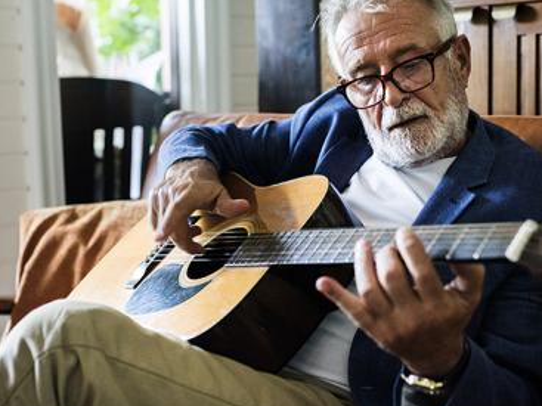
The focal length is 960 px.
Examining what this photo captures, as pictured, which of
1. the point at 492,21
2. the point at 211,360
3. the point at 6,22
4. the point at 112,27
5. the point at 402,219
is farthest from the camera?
the point at 112,27

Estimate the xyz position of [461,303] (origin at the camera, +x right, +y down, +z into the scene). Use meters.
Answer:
(0.23, 0.12, 1.15)

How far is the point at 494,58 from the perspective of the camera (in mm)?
2214

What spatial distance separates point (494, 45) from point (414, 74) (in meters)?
0.65

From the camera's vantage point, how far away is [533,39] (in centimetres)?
215

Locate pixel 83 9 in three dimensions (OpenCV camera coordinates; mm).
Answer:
(-602, -622, 3129)

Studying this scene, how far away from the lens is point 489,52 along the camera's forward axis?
2220 millimetres

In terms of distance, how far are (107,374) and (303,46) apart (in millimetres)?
1637

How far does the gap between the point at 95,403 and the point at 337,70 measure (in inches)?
32.6

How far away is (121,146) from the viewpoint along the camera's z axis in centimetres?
318

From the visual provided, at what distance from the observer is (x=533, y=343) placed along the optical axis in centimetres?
136

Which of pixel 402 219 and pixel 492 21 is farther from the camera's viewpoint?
pixel 492 21

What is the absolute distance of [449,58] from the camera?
1.67 metres

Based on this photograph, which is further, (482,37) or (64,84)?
(64,84)

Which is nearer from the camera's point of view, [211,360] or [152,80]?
[211,360]

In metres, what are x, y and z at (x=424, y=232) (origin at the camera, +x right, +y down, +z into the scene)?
(0.19, 0.04, 1.18)

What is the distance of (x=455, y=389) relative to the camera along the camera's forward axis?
123 cm

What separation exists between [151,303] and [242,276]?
221 mm

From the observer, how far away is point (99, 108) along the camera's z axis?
3102 mm

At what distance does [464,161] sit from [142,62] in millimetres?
1988

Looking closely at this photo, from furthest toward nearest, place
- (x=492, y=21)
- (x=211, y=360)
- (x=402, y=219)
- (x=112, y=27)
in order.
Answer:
(x=112, y=27) → (x=492, y=21) → (x=402, y=219) → (x=211, y=360)

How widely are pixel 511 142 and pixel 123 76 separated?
190cm

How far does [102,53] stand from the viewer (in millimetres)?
3219
